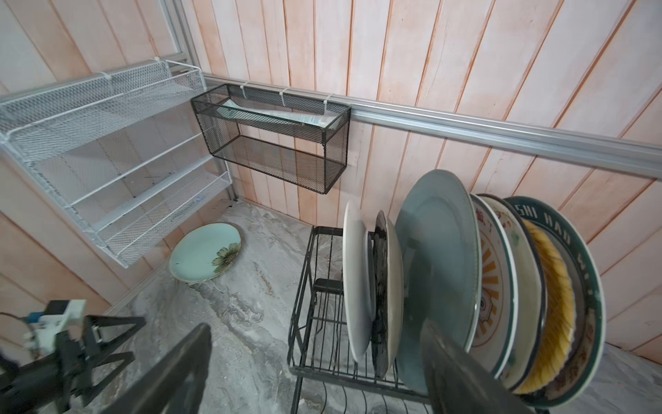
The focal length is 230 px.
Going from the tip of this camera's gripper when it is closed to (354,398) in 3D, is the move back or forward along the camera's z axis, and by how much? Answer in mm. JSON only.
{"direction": "back", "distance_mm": 35}

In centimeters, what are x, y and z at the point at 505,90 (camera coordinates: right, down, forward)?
(30.4, -16.7, 36.7)

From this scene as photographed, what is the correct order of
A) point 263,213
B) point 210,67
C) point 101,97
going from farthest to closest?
point 263,213 → point 210,67 → point 101,97

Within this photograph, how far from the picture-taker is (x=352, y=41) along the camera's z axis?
43.2 cm

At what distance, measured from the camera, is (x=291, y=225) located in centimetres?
75.3

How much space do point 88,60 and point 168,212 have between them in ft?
1.038

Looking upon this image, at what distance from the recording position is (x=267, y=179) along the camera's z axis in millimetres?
764

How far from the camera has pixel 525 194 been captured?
431mm

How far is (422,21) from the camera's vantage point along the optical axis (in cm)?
37.1

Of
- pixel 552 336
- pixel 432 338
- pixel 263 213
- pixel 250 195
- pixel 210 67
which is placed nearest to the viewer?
pixel 432 338

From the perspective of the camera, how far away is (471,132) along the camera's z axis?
0.387 meters

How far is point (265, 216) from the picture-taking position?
2.577 ft

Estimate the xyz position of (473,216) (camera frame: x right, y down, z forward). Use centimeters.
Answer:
(12.4, 1.0, 18.1)

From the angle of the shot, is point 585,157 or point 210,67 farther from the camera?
point 210,67

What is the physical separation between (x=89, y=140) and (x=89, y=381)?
352mm

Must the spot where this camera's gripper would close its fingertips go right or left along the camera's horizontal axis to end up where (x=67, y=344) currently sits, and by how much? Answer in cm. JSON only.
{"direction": "left", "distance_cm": 35.0}

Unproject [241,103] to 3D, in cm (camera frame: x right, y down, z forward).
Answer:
(-18.0, -23.1, 57.2)

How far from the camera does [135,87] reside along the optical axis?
0.485 m

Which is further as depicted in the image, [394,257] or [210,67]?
[210,67]

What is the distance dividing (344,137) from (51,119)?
0.484 metres

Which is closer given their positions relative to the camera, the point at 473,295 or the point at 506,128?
the point at 473,295

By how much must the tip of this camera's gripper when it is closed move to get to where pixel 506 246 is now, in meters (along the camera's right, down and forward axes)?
(0.158, -0.017, 0.095)

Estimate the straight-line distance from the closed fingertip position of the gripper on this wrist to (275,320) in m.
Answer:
0.499

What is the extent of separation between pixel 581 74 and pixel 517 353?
0.373 meters

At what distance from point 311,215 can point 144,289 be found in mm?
488

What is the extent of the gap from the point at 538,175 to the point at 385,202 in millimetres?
287

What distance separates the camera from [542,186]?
0.411 meters
